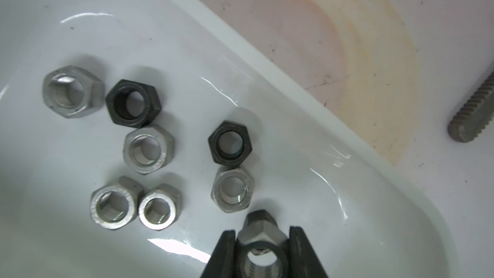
1. In the real world, how wide is the black hex nut near (223,158)?
2.3 centimetres
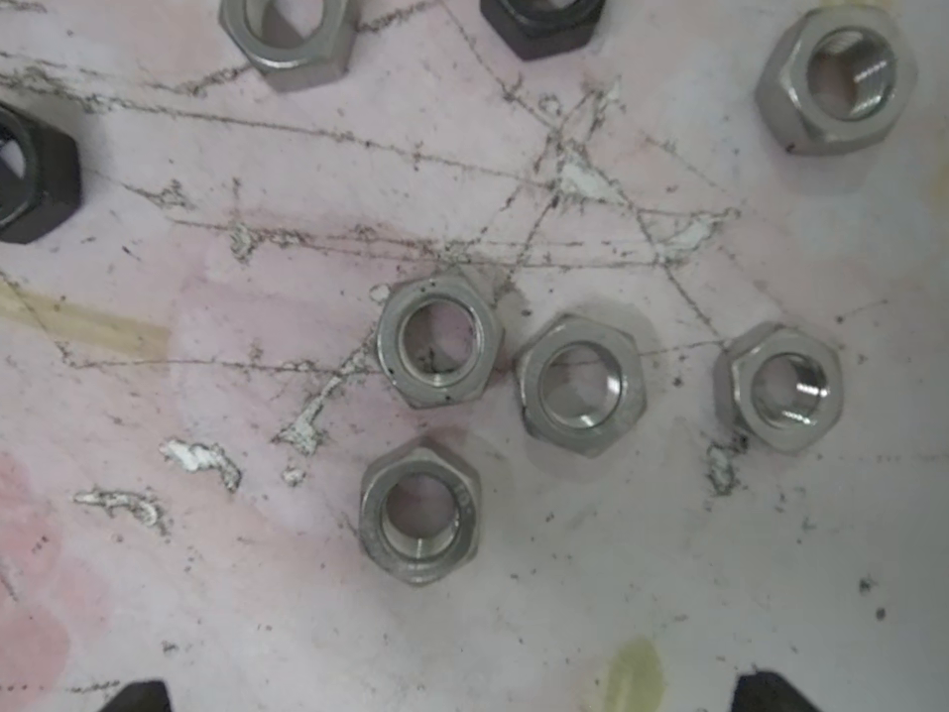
2. In the real world, how wide is the silver hexagonal metal nut near (787,418)?
2.6 centimetres
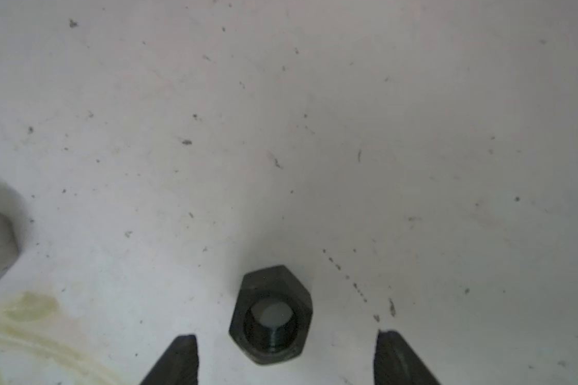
3. In the real world, how wide is the black nut near (272,313)?
2.4 centimetres
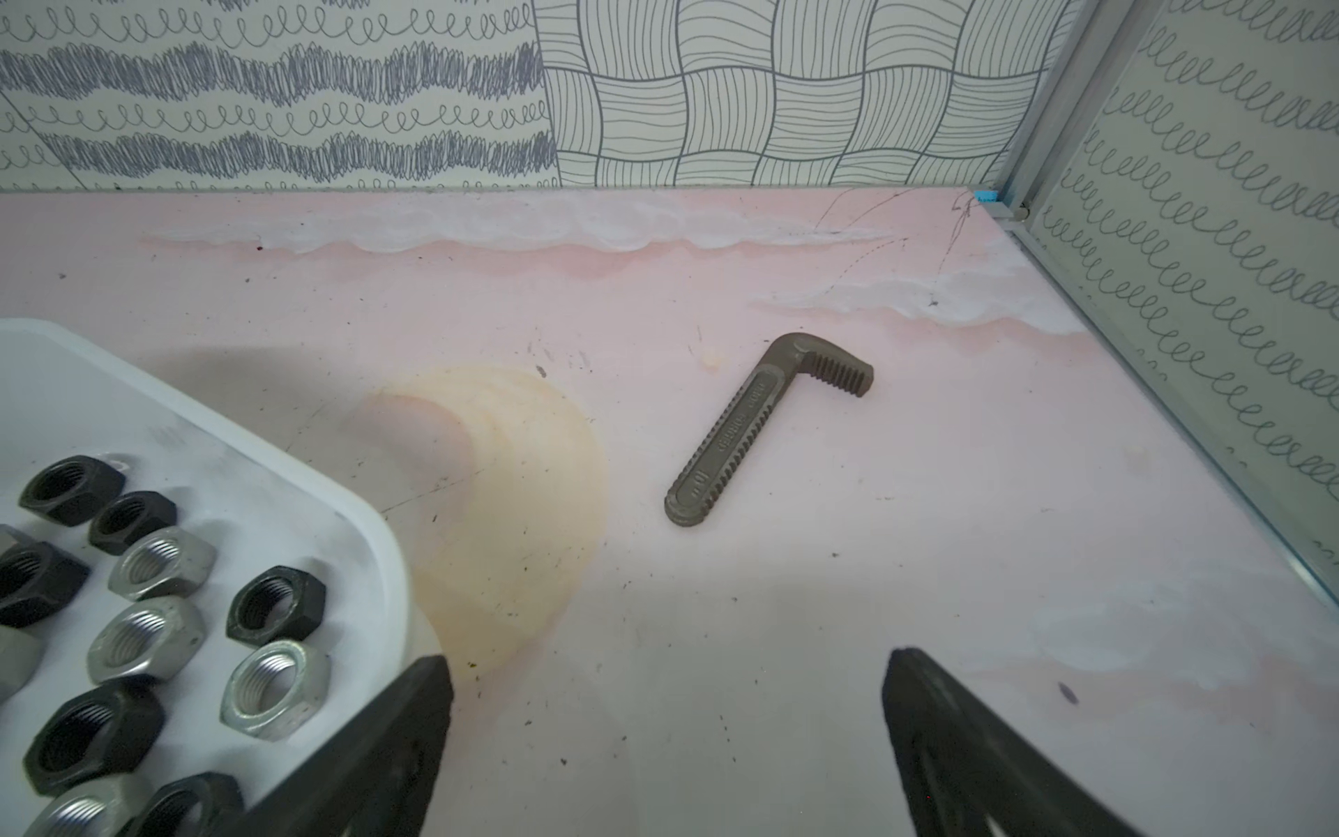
4. In the real world, how wide is the silver nut near (276,687)?
2.8 centimetres
